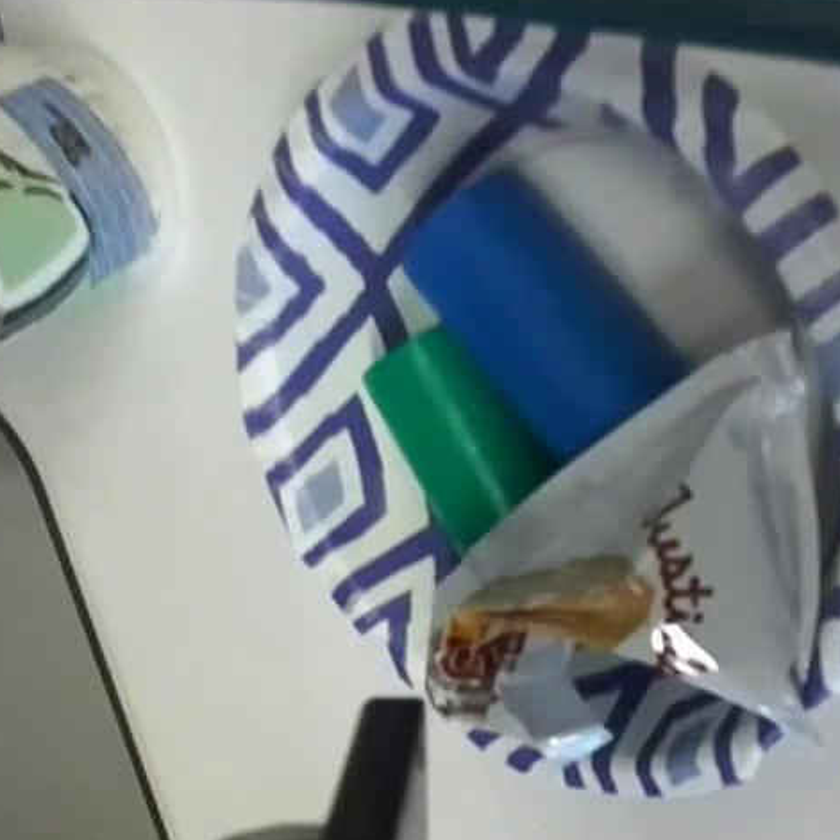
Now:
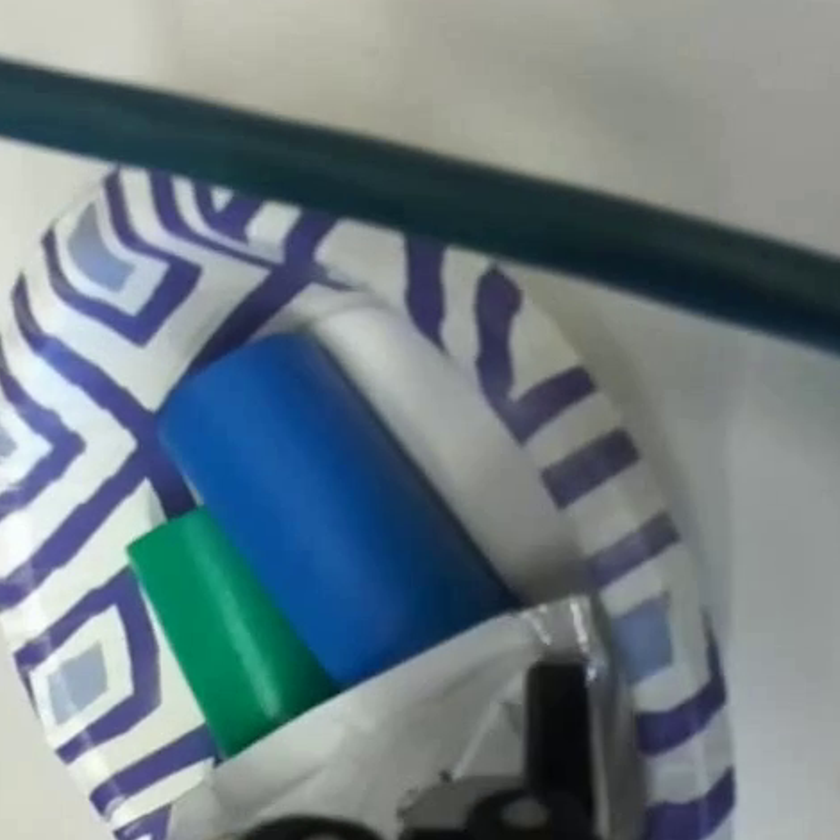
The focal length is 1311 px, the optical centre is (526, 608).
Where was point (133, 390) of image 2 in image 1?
[365, 235]
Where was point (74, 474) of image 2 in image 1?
[315, 313]
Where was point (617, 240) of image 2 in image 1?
[832, 17]
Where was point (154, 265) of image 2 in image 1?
[402, 114]
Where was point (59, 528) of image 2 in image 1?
[302, 361]
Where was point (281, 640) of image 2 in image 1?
[504, 434]
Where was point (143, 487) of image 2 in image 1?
[368, 323]
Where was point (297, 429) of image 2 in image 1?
[521, 250]
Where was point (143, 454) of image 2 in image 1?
[369, 294]
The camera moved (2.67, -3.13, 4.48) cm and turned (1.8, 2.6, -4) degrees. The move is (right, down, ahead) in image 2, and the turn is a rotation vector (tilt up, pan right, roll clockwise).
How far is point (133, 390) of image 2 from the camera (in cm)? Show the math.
In image 1: (365, 235)
Lens distortion: small
With the camera's turn undone = (365, 235) rotated by (-1.8, -2.6, 4) degrees = (331, 265)
Shift in x = 331 - 133 = 198 px
Pixels from centre = 331 - 526 = -195 px
Depth = (focal length * move right - pixels from centre * move ahead) / shift = (1311 * 2.67 - (-195) * 4.48) / 198 = (3500.37 - (-873.6)) / 198 = 4373.97 / 198 = 22.1 cm
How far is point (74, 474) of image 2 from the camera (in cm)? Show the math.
In image 1: (315, 313)
Lens distortion: small
With the camera's turn undone = (315, 313) rotated by (-1.8, -2.6, 4) degrees = (275, 338)
Shift in x = 275 - 74 = 201 px
Pixels from centre = 275 - 526 = -251 px
Depth = (focal length * move right - pixels from centre * move ahead) / shift = (1311 * 2.67 - (-251) * 4.48) / 201 = (3500.37 - (-1124.48)) / 201 = 4624.85 / 201 = 23.0 cm
